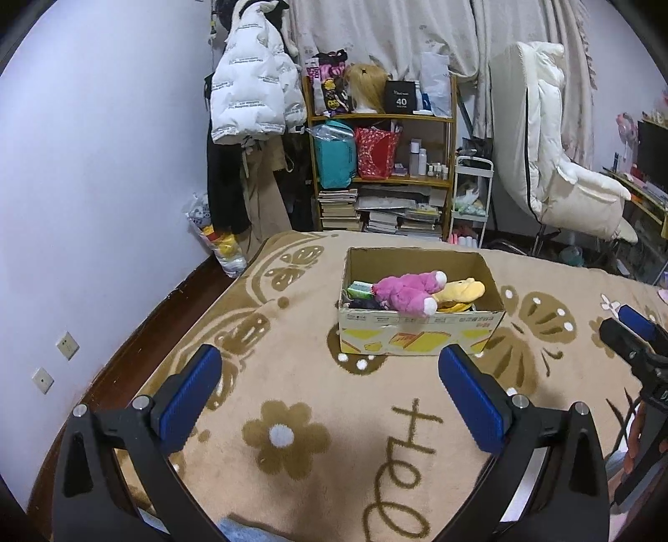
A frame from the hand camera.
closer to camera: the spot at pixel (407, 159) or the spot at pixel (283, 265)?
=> the spot at pixel (283, 265)
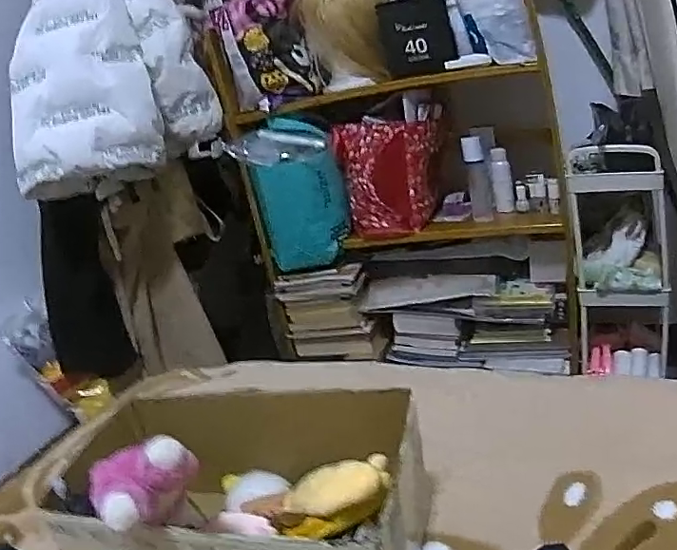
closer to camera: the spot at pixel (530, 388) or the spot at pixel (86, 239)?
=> the spot at pixel (530, 388)
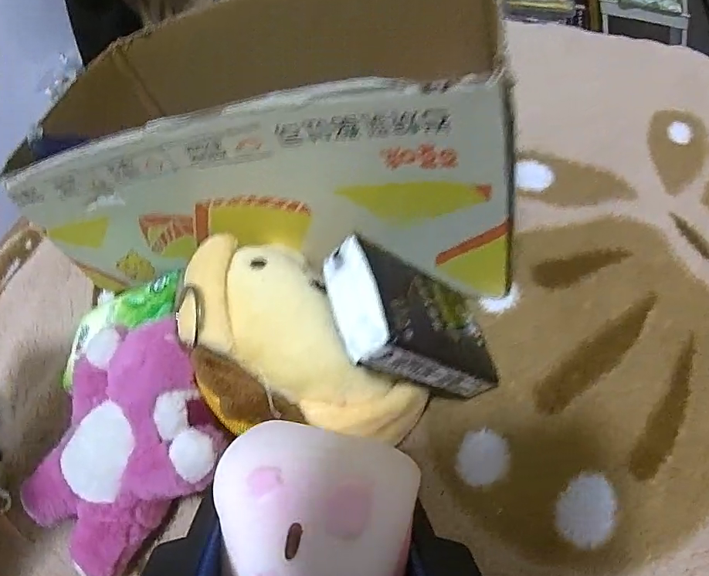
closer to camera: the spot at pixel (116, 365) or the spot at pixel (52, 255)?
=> the spot at pixel (116, 365)
